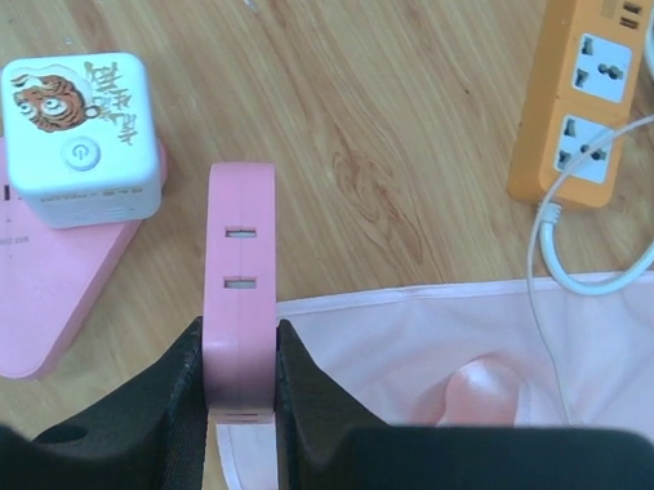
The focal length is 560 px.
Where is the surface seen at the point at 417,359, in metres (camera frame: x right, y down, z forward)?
(0.052, 0.068, 0.336)

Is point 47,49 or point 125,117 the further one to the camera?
point 47,49

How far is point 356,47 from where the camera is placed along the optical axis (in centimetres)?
33.5

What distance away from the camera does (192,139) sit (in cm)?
30.6

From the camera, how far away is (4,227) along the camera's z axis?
242mm

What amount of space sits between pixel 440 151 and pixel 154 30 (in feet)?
0.597

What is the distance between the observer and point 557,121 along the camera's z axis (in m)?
0.336

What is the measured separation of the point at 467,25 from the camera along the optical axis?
0.356 meters

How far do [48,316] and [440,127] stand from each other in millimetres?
247

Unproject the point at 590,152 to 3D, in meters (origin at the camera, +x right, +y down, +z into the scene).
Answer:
(0.149, -0.053, 0.335)

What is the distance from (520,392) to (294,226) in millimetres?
155

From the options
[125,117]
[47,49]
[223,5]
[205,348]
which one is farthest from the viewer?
[223,5]

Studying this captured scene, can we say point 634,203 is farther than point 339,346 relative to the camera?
Yes

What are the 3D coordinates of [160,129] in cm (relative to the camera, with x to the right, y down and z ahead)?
(-9.3, -6.4, 30.1)

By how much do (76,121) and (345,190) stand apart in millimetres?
165

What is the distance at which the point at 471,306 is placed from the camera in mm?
347

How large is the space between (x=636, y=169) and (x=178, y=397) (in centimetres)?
38.0

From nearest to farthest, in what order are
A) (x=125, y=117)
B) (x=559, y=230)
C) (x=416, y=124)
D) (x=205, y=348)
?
1. (x=205, y=348)
2. (x=125, y=117)
3. (x=416, y=124)
4. (x=559, y=230)

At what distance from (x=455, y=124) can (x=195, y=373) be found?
0.935 feet

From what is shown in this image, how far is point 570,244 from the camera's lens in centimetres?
37.3

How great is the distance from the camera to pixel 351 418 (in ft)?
0.270

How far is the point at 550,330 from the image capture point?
360mm

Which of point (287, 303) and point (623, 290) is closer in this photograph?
point (287, 303)
